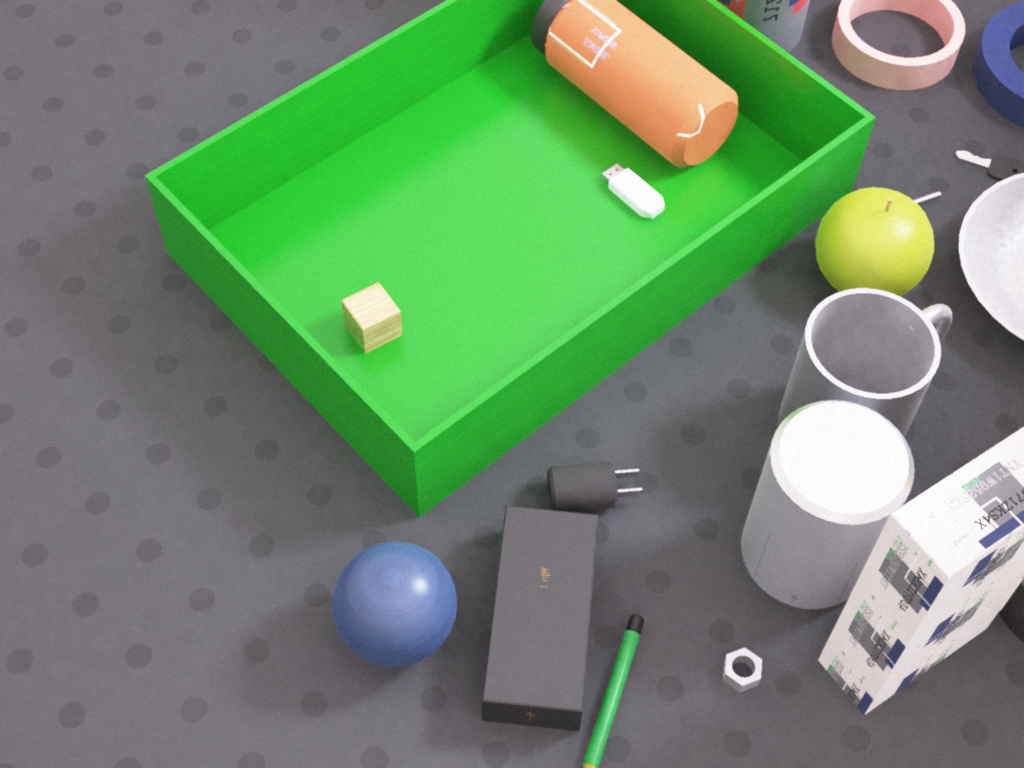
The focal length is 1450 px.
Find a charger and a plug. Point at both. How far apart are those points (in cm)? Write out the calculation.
Charger: at (587, 486), depth ≈ 83.1 cm
Plug: at (634, 191), depth ≈ 96.7 cm
Difference in the image plane ≈ 19.2 cm
Depth difference = 96.7 − 83.1 = 13.6 cm
Total distance = √(difference in the image plane² + depth difference²) = √(19.2² + 13.6²) = 23.5 cm
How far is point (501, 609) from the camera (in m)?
0.779
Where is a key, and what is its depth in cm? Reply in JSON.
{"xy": [994, 165], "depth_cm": 99.9}
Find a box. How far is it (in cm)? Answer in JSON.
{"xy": [933, 577], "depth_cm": 65.1}
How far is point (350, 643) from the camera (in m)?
0.759
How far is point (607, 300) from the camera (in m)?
0.929
